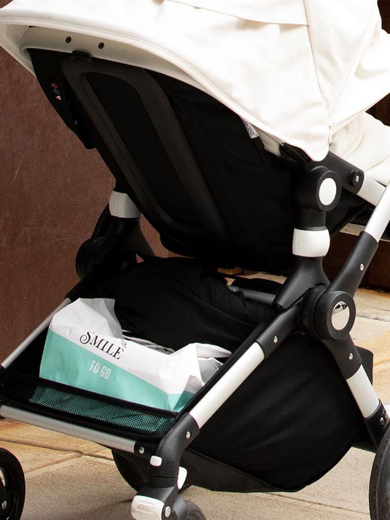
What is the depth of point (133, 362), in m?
3.135
